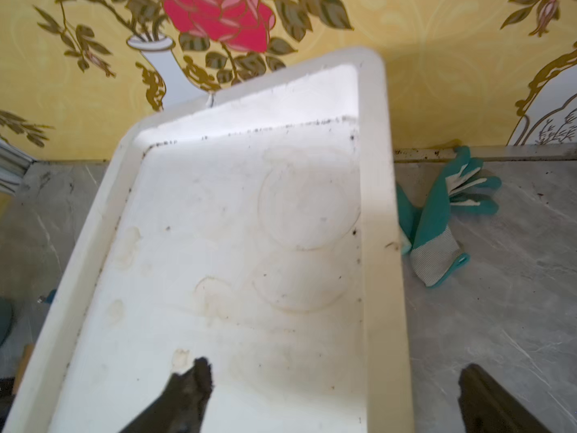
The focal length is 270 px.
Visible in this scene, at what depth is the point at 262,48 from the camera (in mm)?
354

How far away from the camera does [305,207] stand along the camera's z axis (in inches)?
6.33

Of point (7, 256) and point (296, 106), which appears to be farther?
point (7, 256)

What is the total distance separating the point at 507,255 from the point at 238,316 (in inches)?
14.05

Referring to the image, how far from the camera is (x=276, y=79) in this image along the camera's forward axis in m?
0.172

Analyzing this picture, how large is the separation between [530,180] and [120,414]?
50.1 centimetres

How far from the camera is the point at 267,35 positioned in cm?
33.8

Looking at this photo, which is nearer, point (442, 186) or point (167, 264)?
point (167, 264)

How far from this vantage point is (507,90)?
0.306m

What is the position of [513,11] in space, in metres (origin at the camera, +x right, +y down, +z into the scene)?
(0.221, -0.189, 0.243)

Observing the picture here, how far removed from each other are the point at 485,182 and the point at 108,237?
0.439 m

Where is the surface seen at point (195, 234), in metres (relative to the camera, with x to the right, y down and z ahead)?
(-0.058, 0.011, 0.186)

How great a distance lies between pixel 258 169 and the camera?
0.184m

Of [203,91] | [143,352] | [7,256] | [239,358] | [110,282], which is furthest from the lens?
[7,256]

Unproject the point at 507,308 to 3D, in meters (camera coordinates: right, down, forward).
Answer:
(0.270, 0.106, 0.299)

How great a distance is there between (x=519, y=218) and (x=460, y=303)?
0.144 metres

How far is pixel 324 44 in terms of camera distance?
0.329 m

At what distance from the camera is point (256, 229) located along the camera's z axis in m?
0.169

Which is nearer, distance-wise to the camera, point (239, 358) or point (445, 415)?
point (239, 358)

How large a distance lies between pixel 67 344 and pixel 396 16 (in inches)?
14.98

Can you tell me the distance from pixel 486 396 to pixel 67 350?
0.221 m

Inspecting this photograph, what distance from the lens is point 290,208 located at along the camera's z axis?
0.165m

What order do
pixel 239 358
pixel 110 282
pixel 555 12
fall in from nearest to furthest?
pixel 239 358 < pixel 110 282 < pixel 555 12
